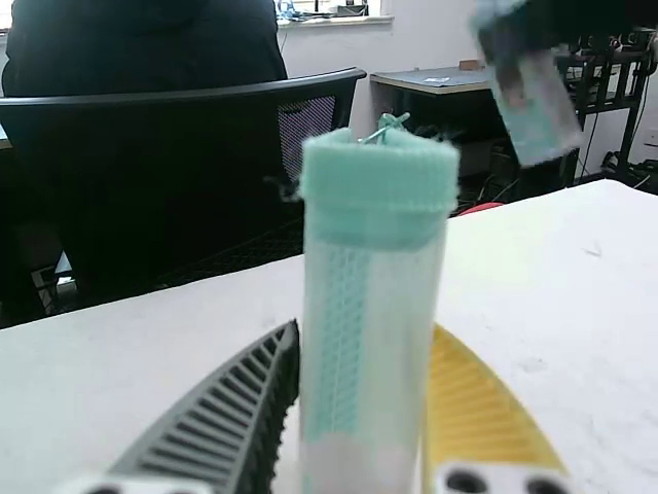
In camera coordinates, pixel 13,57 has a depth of 0.705 meters.
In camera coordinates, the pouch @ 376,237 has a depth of 0.093 meters.
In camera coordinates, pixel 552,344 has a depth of 0.391 meters.
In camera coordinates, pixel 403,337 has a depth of 0.103 meters.
